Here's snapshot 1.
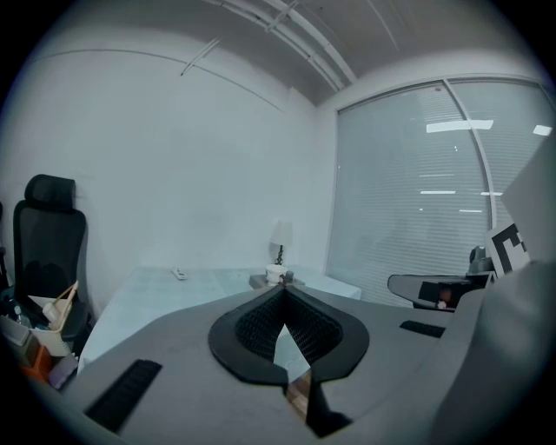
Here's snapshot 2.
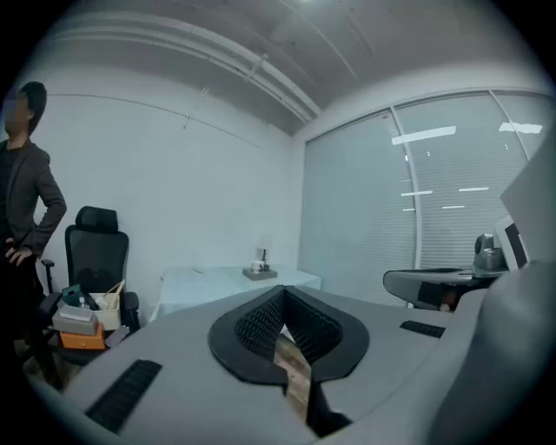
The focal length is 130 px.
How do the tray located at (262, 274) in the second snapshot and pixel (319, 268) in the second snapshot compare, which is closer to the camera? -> The tray located at (262, 274) in the second snapshot.
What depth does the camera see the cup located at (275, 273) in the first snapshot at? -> About 56.0 cm.
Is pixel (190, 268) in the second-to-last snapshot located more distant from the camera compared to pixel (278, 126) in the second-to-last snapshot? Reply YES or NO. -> NO.
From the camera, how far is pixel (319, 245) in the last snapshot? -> About 124.5 cm.
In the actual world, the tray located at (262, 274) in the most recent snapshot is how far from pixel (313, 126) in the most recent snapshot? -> About 182.2 cm.
